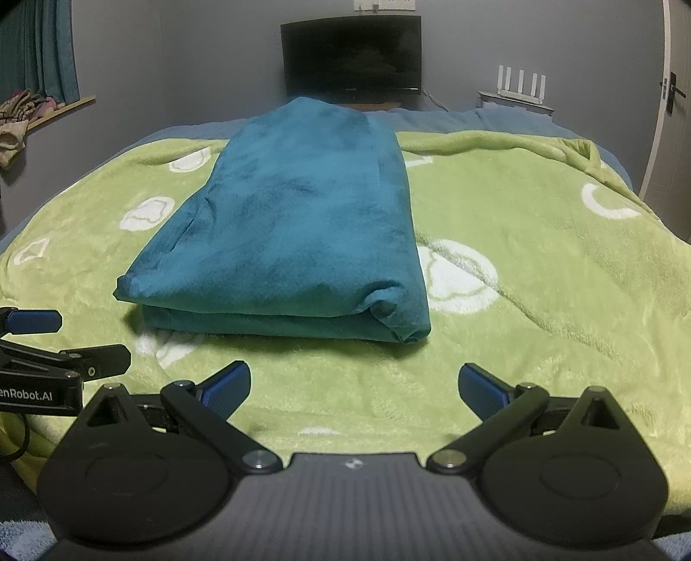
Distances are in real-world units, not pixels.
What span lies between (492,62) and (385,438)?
1.846 meters

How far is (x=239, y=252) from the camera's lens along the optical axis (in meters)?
0.249

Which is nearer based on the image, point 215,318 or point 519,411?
point 519,411

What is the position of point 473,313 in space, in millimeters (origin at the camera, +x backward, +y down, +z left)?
(-280, 20, -112)

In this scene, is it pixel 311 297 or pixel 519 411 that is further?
pixel 311 297

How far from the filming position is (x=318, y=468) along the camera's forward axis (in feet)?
0.180

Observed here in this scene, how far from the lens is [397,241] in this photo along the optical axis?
26.0 centimetres

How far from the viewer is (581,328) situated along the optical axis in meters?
0.248

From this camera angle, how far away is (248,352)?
10.36 inches

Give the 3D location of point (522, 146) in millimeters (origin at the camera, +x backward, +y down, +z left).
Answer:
(-479, -263, -311)

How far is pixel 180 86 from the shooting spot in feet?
5.573

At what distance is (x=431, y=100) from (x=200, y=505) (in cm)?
184.2

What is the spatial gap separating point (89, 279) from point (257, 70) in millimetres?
1876

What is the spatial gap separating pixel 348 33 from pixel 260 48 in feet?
2.044

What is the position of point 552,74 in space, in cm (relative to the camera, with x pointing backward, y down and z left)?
(-117.7, -116.9, -108.3)

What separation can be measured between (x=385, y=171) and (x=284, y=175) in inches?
4.24

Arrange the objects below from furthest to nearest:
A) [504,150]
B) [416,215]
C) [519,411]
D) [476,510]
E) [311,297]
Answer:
[504,150] > [416,215] > [311,297] > [519,411] > [476,510]

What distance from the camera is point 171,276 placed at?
257mm

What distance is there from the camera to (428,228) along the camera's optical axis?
36.8 centimetres

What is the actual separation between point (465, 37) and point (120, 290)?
1855 mm

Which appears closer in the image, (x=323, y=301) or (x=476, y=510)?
(x=476, y=510)

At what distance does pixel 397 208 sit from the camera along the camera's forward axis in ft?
0.944

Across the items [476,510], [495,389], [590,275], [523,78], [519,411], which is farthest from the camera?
[523,78]
